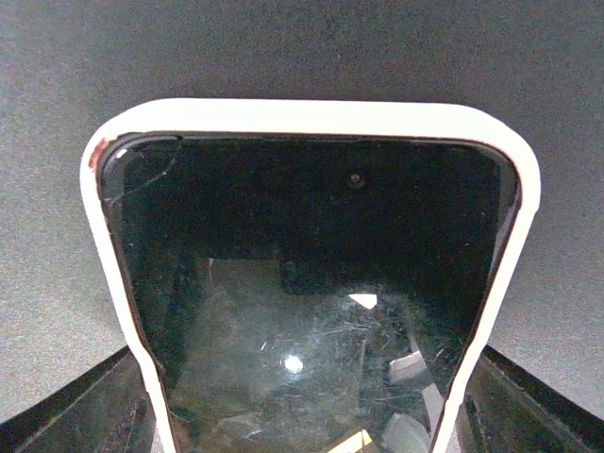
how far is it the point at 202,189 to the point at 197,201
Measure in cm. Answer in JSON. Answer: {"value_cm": 0.3}
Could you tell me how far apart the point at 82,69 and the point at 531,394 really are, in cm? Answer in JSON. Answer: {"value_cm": 9.9}
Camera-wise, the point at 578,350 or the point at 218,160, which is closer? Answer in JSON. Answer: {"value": "point at 218,160"}
